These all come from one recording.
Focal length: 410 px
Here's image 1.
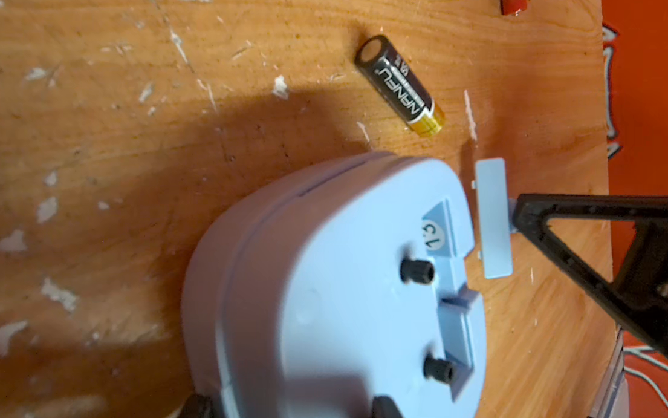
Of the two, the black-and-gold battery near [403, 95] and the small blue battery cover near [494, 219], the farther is the small blue battery cover.
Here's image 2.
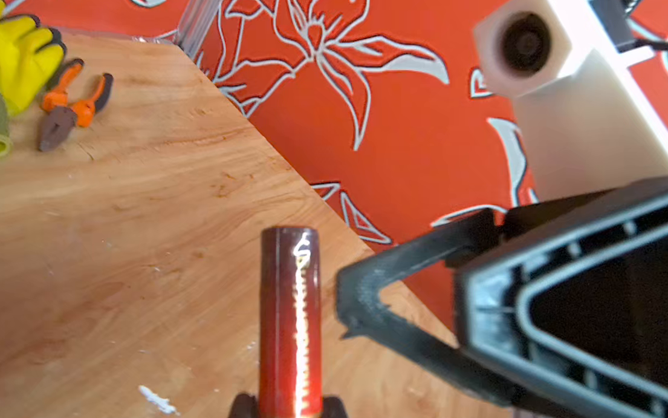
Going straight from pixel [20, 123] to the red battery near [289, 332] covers 39.8 centimetres.
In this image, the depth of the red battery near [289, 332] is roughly 8.5 centimetres.
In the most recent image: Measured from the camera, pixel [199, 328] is 33.2 centimetres away.
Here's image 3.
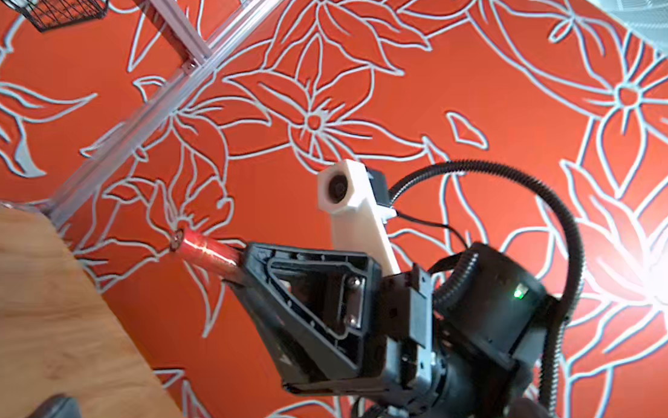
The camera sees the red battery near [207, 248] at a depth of 21.0 centimetres.
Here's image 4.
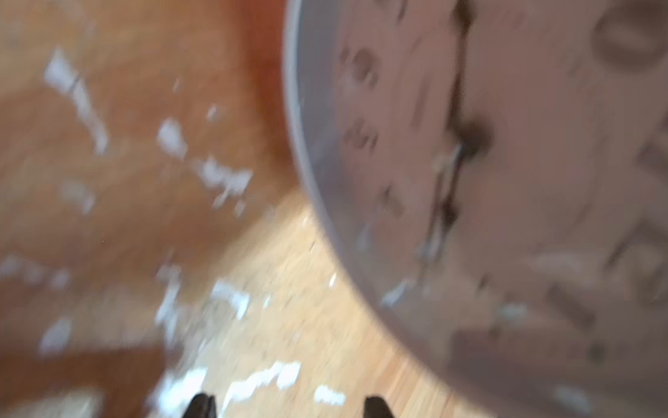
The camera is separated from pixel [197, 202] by 11.2 centimetres.
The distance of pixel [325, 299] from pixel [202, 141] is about 7.5 centimetres.
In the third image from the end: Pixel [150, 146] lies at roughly 44.6 centimetres from the camera.
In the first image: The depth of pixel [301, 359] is 8.2 centimetres.
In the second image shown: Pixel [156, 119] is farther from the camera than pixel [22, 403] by 26.2 centimetres.
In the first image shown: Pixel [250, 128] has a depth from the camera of 11.7 centimetres.
